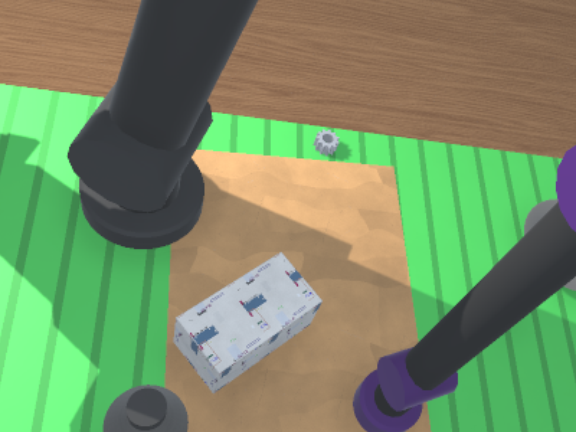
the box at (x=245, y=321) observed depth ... 69.3 cm
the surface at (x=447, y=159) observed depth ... 94.7 cm
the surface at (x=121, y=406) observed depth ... 56.2 cm
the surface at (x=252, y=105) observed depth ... 216.7 cm
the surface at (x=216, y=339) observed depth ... 67.8 cm
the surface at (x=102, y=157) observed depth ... 67.3 cm
